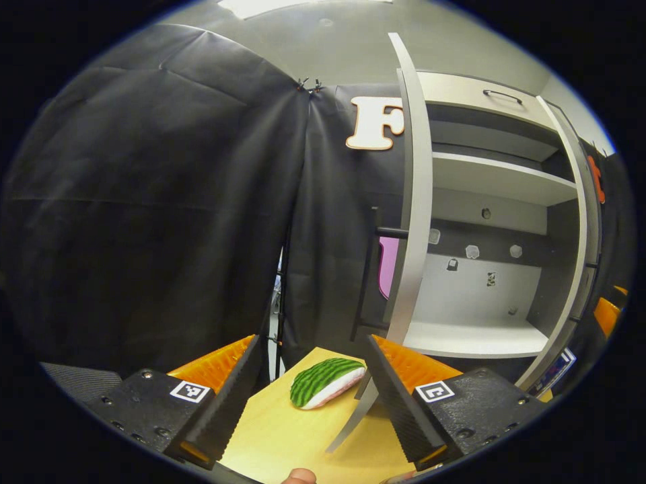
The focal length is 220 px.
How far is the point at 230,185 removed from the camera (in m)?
0.478

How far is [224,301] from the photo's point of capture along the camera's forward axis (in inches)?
18.88

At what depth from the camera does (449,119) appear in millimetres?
388

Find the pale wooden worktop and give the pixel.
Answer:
(281, 437)

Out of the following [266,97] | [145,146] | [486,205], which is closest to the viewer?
[145,146]

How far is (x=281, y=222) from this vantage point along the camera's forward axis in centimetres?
68.6

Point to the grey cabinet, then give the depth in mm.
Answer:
(488,202), 490 mm

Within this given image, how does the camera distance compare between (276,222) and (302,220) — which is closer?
(276,222)

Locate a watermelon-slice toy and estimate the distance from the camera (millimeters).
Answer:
(324,381), 438 millimeters

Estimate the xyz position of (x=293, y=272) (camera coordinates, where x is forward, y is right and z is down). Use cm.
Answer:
(74.6, -10.5, 12.3)

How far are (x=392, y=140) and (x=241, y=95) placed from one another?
21.57 inches

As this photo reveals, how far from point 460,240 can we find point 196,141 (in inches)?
29.35

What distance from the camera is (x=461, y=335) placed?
393 millimetres

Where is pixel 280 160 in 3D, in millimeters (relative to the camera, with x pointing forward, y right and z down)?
(674, -143, -314)

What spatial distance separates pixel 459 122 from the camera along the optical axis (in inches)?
15.13

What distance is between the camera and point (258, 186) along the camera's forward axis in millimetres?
570

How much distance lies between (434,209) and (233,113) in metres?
0.649

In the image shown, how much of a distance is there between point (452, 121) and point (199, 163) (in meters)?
0.623

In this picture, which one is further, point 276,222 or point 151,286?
point 276,222

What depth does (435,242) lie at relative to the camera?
0.569 metres
